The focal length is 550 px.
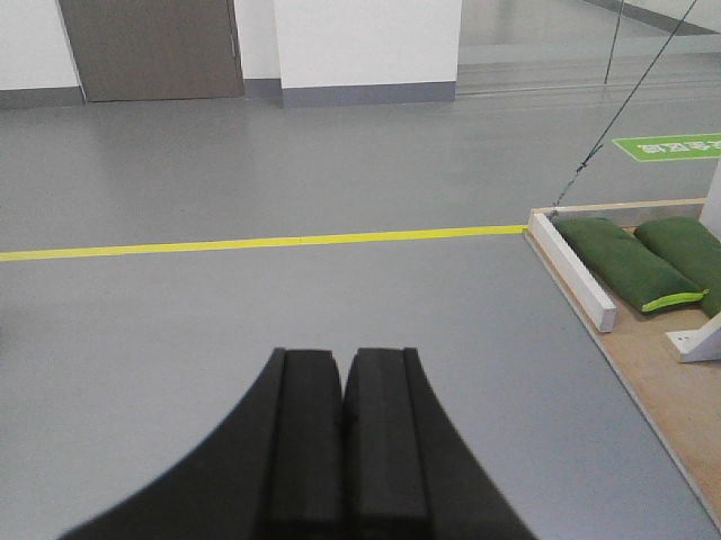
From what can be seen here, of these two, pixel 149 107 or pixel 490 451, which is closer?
pixel 490 451

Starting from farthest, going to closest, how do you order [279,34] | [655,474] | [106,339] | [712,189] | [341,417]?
[279,34] → [712,189] → [106,339] → [655,474] → [341,417]

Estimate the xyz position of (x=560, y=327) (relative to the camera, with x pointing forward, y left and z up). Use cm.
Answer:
(145.4, -55.6, -21.6)

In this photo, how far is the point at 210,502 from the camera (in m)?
0.086

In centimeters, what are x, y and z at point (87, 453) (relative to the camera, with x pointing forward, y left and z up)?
(117.4, 53.9, -43.7)

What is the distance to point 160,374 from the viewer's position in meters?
1.364

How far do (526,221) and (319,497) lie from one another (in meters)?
1.955

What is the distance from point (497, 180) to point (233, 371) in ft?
4.420

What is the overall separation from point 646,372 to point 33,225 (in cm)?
200.5

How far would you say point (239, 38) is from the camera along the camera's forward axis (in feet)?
10.249

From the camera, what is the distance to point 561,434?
1.169 metres

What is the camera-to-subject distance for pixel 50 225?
203.7 cm

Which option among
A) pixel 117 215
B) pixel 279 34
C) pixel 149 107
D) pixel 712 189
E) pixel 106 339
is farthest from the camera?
pixel 149 107

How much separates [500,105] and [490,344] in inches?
76.03

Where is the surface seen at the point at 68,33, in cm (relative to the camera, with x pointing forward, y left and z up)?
(307.0, 151.5, 115.7)

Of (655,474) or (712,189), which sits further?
(712,189)

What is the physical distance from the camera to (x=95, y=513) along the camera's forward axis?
1.026 m

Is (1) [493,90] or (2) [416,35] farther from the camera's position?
(1) [493,90]

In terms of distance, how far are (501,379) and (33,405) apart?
1.084 m

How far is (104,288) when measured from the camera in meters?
1.686

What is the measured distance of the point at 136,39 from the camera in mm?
3106

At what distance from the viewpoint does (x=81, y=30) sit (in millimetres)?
3067

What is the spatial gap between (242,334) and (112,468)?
44.9 cm
